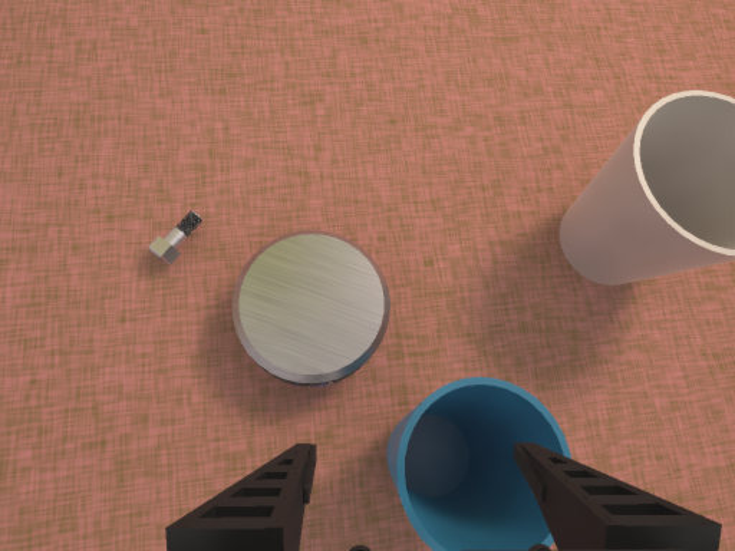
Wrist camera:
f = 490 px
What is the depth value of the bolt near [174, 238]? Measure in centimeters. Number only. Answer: 28.4
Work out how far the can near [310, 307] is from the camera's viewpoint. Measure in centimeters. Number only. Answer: 25.9
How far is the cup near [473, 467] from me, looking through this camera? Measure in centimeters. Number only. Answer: 26.9
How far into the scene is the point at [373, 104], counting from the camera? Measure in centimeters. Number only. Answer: 34.1
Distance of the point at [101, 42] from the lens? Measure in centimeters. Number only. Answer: 33.0
